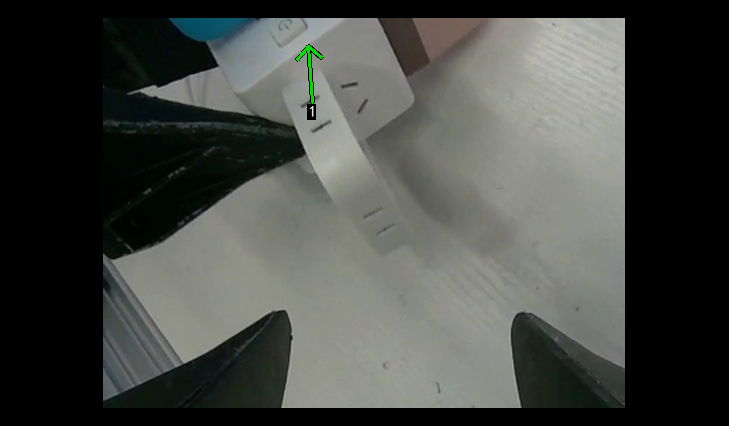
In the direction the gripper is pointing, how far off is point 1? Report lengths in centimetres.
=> In the pointing direction, the distance still to close between the jaws and point 1 is 9.5 cm.
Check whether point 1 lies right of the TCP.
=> no
